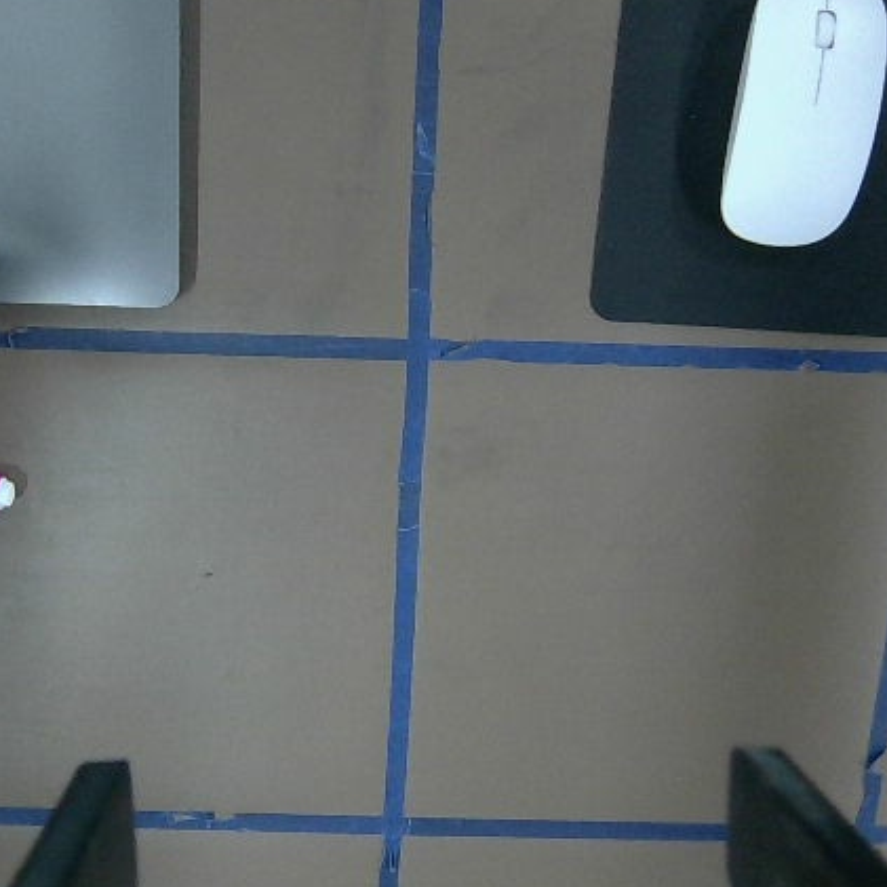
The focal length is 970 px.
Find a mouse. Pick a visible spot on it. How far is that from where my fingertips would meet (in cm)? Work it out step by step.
Where the fingertips would meet: at (426, 783), depth ≈ 16.0 cm
Mouse: at (814, 66), depth ≈ 39.4 cm
Ahead = object depth − fingertip depth = 39.4 − 16.0 = 23.4 cm
Right of the fingertips ≈ 17.3 cm
Down from the fingertips ≈ -20.2 cm
Straight-line distance = √(ahead² + right² + down²) = √(23.4² + 17.3² + (-20.2)²) = 35.4 cm
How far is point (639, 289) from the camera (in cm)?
43.4
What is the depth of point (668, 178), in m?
0.424
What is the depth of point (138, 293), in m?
0.427
